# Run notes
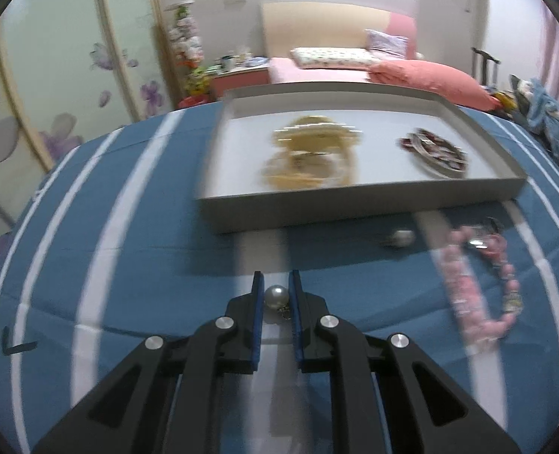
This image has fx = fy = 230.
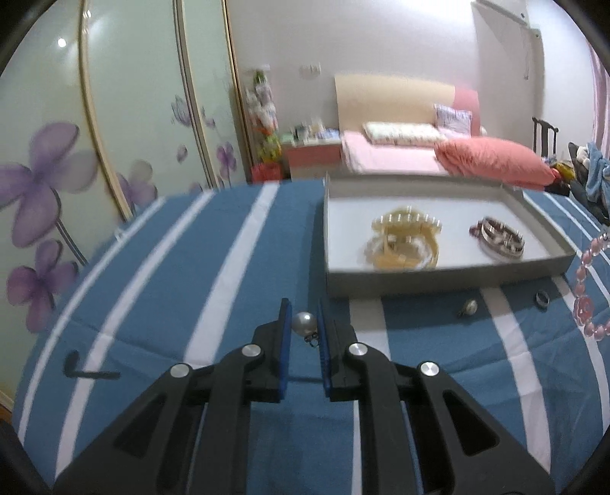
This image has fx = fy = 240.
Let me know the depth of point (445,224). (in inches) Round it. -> Point (445,224) is at a depth of 10 in.
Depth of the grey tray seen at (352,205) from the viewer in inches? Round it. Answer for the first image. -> The grey tray seen at (352,205) lies at roughly 5 in from the camera.
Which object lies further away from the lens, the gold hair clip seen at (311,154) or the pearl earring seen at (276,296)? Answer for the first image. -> Out of the gold hair clip seen at (311,154) and the pearl earring seen at (276,296), the one further from the camera is the gold hair clip.
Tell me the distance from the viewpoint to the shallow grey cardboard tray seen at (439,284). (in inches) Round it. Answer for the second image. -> The shallow grey cardboard tray seen at (439,284) sits 7 in from the camera.
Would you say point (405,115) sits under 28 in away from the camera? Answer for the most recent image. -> No.
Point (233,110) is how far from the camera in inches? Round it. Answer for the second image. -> The camera sees point (233,110) at a depth of 68 in.
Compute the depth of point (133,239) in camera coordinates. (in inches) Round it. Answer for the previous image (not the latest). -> Measured from the camera, point (133,239) is 6 in away.
